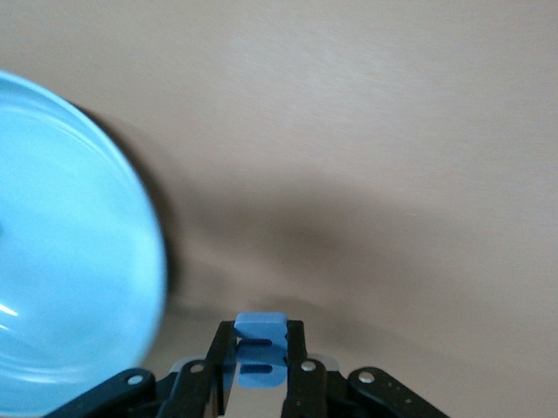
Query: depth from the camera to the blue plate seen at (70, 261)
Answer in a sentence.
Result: The range from the camera to the blue plate seen at (70, 261) is 0.202 m.
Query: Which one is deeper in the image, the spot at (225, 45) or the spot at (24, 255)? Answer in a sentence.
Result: Comparing the spot at (225, 45) and the spot at (24, 255), the more distant object is the spot at (24, 255).
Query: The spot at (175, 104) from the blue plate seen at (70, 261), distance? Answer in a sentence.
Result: The real-world distance between the spot at (175, 104) and the blue plate seen at (70, 261) is approximately 0.114 m.
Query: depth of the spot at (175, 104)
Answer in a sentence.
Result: In this image, the depth of the spot at (175, 104) is roughly 0.185 m.
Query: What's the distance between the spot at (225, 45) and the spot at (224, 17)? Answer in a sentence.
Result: The direct distance between the spot at (225, 45) and the spot at (224, 17) works out to 0.014 m.
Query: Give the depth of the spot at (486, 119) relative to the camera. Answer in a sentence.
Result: The distance between the lens and the spot at (486, 119) is 0.172 m.
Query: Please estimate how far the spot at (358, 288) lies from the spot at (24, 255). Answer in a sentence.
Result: The direct distance between the spot at (358, 288) and the spot at (24, 255) works out to 0.202 m.
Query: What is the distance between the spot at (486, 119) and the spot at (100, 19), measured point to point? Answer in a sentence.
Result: The vector from the spot at (486, 119) to the spot at (100, 19) has a length of 0.210 m.
